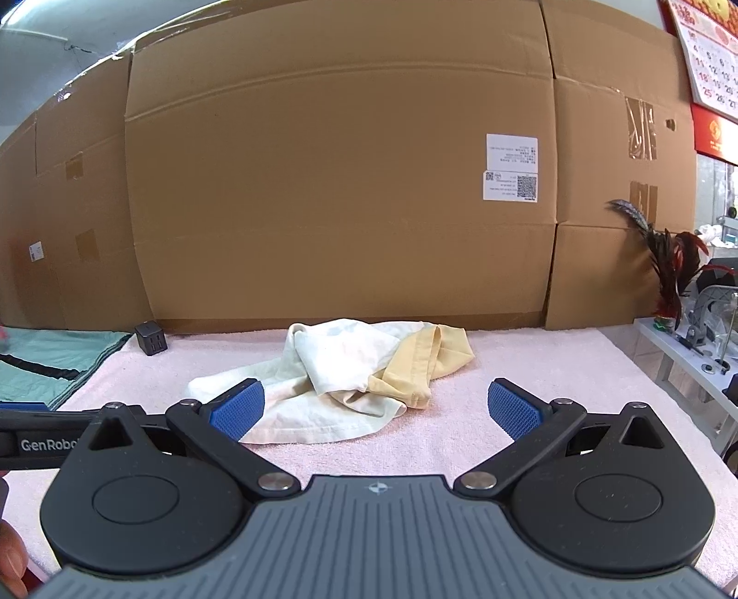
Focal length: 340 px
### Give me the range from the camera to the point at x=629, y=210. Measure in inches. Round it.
About 16 inches.

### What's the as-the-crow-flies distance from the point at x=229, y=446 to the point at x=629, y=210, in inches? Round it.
About 23 inches.

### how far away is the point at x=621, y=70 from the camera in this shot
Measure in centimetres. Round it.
About 34 centimetres.

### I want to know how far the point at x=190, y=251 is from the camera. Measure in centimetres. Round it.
About 48 centimetres.

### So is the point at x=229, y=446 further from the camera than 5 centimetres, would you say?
Yes.

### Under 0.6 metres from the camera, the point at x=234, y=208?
Yes.

